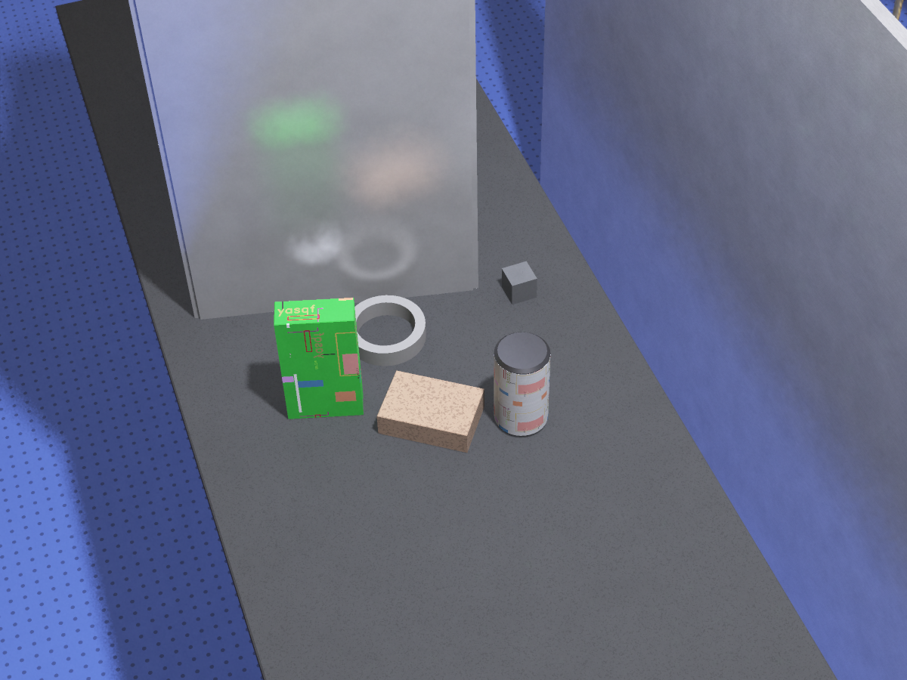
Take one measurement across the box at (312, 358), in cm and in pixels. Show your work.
True span ≈ 9.4 cm
Opposite edges: (279, 362), (358, 354)
Apparent span = √((358 - 279)² + (362 - 354)²) = 79 px
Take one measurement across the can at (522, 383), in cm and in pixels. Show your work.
True span ≈ 6.4 cm
Opposite edges: (494, 383), (549, 383)
Apparent span = 549 - 494 = 55 px
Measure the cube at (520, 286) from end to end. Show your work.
True span ≈ 4.8 cm
Opposite edges: (514, 264), (524, 300)
Apparent span = √((524 - 514)² + (300 - 264)²) = 37 px
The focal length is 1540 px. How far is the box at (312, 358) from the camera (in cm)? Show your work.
Distance = focal length · true span / apparent span = 1540 · 9.4 / 79 = 183.2 cm
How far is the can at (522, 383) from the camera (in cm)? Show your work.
Distance = focal length · true span / apparent span = 1540 · 6.4 / 55 = 179.2 cm
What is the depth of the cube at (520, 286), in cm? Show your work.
Distance = focal length · true span / apparent span = 1540 · 4.8 / 37 = 199.8 cm
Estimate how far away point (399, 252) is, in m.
1.96
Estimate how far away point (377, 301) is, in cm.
198.5
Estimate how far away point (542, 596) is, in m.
1.70
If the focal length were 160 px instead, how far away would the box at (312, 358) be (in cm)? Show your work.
Distance = focal length · true span / apparent span = 160 · 9.4 / 79 = 19.0 cm
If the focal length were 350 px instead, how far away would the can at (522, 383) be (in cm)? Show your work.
Distance = focal length · true span / apparent span = 350 · 6.4 / 55 = 40.7 cm
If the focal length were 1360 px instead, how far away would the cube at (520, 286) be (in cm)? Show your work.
Distance = focal length · true span / apparent span = 1360 · 4.8 / 37 = 176.4 cm
